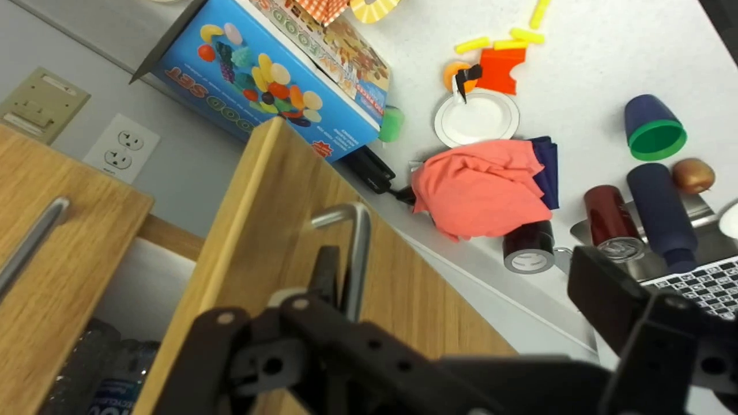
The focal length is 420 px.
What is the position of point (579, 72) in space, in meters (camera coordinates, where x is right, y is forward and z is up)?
(0.343, 0.696, 0.223)

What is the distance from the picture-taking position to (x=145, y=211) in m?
0.26

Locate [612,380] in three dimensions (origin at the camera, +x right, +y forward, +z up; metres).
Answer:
(0.044, 0.078, -0.032)

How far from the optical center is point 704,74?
0.67 meters

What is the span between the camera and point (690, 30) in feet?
2.04

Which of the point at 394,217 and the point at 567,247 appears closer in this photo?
the point at 394,217

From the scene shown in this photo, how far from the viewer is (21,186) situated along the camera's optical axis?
215 mm

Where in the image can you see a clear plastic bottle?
(135, 358)

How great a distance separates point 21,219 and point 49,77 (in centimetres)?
52.6

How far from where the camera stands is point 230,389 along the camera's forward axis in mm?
92

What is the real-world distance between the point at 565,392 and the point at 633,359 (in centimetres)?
1.6

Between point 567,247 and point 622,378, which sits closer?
point 622,378

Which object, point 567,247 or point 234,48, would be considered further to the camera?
point 567,247

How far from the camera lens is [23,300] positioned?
0.20 metres

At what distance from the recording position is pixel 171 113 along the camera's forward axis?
27.62 inches

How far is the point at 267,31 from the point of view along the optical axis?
0.51 metres

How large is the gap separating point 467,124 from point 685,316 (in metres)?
0.72
